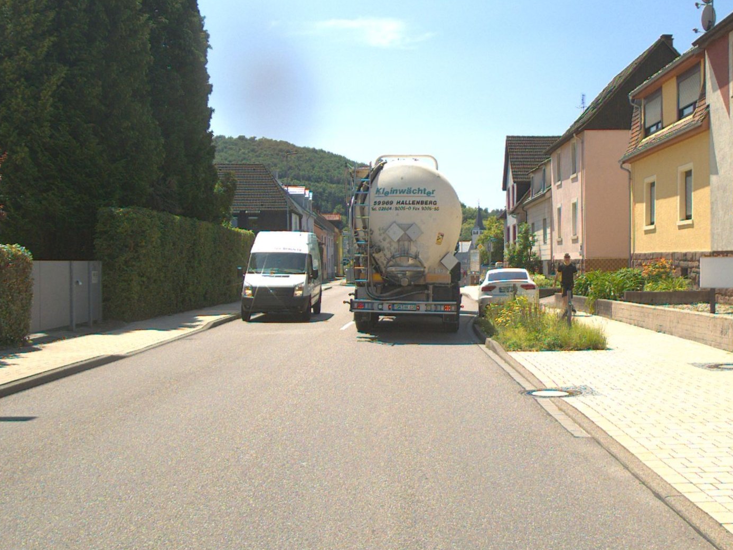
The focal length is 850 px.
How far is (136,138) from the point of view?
2567 centimetres

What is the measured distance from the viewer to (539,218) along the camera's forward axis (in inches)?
2005

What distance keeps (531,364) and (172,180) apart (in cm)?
1802

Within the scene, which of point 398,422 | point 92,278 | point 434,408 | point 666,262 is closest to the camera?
point 398,422

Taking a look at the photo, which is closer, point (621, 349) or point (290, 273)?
point (621, 349)

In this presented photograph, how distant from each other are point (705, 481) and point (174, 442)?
4.41 meters

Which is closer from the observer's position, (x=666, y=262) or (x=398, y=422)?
(x=398, y=422)

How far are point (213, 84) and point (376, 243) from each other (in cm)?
2007

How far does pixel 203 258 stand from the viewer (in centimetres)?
2862

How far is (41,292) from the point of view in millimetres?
17920

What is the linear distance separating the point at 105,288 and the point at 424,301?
873 cm

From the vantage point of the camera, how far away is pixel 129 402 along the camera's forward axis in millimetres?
9922

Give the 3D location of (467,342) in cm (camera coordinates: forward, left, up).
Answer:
(1763, -210, -132)

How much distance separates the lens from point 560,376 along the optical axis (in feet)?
37.9

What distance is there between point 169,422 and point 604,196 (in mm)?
33062

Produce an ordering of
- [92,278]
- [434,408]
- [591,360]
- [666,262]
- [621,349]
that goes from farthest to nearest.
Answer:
[666,262]
[92,278]
[621,349]
[591,360]
[434,408]

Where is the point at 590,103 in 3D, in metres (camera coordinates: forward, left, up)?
(46.81, -12.50, 9.10)

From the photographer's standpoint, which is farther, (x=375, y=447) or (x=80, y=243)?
(x=80, y=243)

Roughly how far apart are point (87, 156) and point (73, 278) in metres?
4.68

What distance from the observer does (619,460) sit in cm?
668

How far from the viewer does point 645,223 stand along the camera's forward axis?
95.1 ft

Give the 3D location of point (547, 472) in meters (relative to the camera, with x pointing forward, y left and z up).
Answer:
(6.32, -1.36, -1.41)

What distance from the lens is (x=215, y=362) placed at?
1413 centimetres
